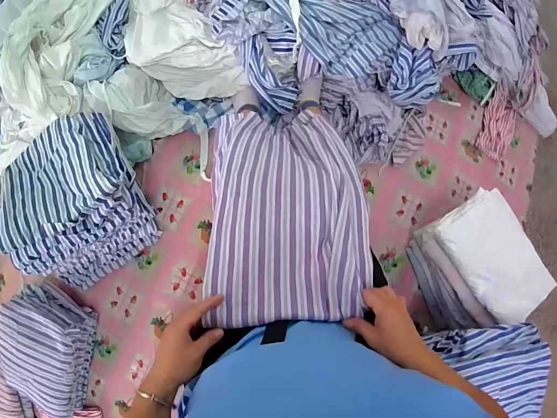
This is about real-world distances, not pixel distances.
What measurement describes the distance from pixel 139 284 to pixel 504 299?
0.919 meters

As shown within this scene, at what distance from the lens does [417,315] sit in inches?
33.71

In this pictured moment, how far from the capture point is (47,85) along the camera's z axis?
2.365ft

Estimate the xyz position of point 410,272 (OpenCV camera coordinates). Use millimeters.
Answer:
(367, 177, 865)

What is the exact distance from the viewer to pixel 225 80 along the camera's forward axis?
80.6cm

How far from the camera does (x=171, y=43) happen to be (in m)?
0.764

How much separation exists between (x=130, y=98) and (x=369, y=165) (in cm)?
69.1

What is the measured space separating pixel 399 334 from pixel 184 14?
869 millimetres

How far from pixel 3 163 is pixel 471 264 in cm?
131.0

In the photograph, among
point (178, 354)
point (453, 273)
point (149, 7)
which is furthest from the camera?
point (149, 7)

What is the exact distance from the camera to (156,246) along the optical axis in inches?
33.85

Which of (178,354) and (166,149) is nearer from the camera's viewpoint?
(178,354)

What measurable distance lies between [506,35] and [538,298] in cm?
81.2

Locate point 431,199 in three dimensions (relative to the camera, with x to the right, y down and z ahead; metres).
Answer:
(0.450, -0.027, 0.906)

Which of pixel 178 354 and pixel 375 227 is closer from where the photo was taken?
pixel 178 354

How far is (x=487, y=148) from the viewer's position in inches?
36.82

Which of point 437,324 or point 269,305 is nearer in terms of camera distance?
point 269,305

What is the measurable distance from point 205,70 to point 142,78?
0.652 feet

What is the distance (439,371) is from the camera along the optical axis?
1.130 feet

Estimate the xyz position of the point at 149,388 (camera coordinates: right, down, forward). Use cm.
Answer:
(-16.0, 22.5, 35.1)

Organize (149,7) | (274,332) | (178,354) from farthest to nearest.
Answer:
(149,7) > (274,332) > (178,354)

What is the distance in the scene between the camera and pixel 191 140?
2.983 feet

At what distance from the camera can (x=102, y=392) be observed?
77.9cm
